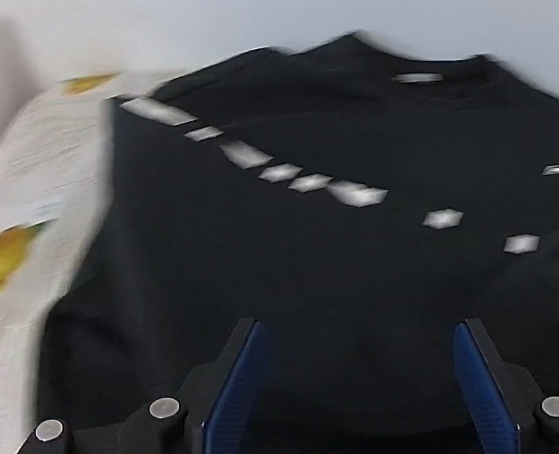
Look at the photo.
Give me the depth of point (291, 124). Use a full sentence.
Looking through the camera, point (291, 124) is about 12.5 inches away.

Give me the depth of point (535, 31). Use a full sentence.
Looking through the camera, point (535, 31) is about 14.7 inches away.

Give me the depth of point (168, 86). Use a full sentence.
Looking through the camera, point (168, 86) is about 13.9 inches away.

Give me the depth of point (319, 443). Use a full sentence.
Looking through the camera, point (319, 443) is about 6.9 inches away.

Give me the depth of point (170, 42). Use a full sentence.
Looking through the camera, point (170, 42) is about 16.0 inches away.

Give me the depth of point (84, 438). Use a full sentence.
Looking through the camera, point (84, 438) is about 2.9 inches away.

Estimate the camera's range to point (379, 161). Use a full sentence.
In camera coordinates, point (379, 161) has a depth of 11.9 inches.

